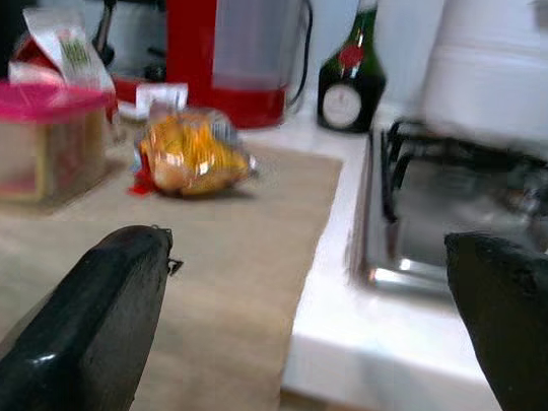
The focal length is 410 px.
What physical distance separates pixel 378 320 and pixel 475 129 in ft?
1.05

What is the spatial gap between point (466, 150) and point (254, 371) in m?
0.38

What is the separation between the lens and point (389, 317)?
0.678ft

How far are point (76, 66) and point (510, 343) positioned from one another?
37.6cm

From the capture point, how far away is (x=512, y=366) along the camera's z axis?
0.247 ft

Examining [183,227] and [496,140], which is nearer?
[183,227]

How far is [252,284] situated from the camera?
0.21m

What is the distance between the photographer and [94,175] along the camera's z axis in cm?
30.3

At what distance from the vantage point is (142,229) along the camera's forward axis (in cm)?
9.0

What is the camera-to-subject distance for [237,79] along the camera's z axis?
1.687ft

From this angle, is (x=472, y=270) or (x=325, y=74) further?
(x=325, y=74)

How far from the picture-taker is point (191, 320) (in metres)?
0.20

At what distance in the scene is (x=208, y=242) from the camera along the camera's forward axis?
25.0 cm

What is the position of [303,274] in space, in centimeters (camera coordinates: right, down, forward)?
(1.6, 3.8, 23.0)

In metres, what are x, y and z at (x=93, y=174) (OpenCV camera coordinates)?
(-0.131, -0.023, 0.301)

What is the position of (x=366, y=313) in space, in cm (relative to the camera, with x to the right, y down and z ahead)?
(4.6, 5.4, 20.7)

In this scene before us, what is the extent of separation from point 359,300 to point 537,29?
34.8cm

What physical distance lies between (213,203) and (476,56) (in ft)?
1.06

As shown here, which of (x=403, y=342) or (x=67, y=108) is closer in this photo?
(x=403, y=342)

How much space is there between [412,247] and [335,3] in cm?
51.7

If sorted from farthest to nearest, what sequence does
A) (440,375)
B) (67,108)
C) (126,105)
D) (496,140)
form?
(126,105), (496,140), (67,108), (440,375)

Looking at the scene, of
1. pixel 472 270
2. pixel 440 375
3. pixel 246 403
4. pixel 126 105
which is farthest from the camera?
pixel 126 105

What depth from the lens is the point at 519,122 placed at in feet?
1.38
